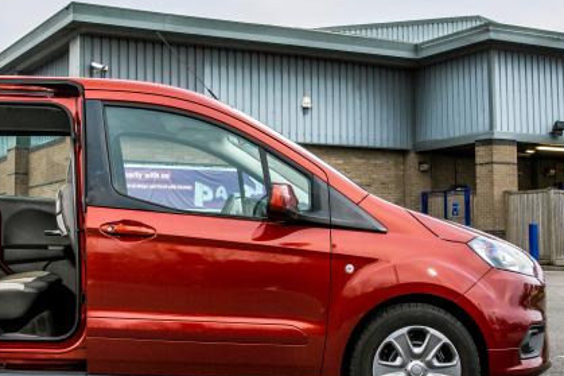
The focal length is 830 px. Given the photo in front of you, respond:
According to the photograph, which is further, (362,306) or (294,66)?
(294,66)

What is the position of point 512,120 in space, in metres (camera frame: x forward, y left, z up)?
(23.97, -6.34, 1.88)

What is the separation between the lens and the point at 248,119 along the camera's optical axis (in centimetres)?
476

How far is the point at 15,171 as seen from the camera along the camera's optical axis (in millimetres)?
22958

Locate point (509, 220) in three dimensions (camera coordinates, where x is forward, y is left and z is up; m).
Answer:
(23.04, -6.01, -0.85)

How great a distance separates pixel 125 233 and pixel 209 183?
692 mm

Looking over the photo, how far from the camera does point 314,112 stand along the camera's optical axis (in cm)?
2377

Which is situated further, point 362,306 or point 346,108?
point 346,108

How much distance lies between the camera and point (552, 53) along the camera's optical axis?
80.5 ft

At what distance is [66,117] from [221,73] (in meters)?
17.7

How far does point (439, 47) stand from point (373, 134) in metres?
3.06

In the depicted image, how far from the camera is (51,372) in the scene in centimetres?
438

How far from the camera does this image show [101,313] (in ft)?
14.1

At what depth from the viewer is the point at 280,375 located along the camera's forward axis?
444 centimetres

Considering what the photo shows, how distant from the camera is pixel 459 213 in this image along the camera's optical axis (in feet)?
80.6

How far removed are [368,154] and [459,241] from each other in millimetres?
20484

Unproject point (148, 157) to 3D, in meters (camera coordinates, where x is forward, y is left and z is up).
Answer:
(4.54, 0.74, 0.17)

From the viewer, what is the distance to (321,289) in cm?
445

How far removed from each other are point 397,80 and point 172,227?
2186 centimetres

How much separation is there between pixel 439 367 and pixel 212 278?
4.24 feet

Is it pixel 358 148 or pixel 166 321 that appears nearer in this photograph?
pixel 166 321
